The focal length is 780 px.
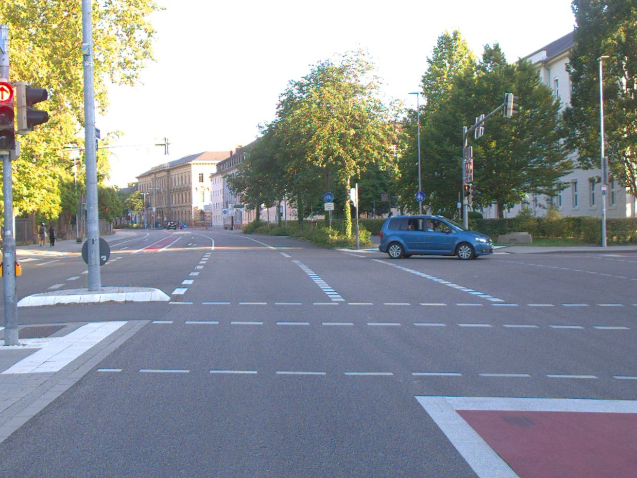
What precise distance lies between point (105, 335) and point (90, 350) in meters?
1.11

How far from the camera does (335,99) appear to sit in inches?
1637

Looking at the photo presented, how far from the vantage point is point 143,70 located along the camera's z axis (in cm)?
4143

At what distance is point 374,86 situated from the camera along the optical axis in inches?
1696

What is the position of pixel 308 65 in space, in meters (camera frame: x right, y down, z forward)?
(-0.63, -10.51, 49.63)

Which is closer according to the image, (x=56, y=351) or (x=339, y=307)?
(x=56, y=351)

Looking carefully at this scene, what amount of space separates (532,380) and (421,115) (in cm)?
4815

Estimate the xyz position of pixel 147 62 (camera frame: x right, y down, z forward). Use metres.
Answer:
(-9.29, -9.14, 42.11)

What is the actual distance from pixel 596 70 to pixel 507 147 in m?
6.15

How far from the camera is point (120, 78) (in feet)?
132

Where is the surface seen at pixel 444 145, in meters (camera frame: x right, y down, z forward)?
(7.37, -5.23, 46.49)

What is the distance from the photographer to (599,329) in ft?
39.2

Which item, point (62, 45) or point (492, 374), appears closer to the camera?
point (492, 374)

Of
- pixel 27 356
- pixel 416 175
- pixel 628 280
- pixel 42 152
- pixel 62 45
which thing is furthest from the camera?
pixel 416 175

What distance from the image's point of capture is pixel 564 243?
39353mm

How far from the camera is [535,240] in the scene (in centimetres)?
4198

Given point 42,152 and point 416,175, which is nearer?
point 42,152

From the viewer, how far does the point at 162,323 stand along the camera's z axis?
11720 millimetres

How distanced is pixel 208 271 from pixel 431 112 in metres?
34.3

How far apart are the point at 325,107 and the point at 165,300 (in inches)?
1110

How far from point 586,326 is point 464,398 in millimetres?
5848

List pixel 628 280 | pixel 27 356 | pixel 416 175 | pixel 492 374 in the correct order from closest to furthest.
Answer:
pixel 492 374
pixel 27 356
pixel 628 280
pixel 416 175

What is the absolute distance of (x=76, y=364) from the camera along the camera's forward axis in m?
8.34
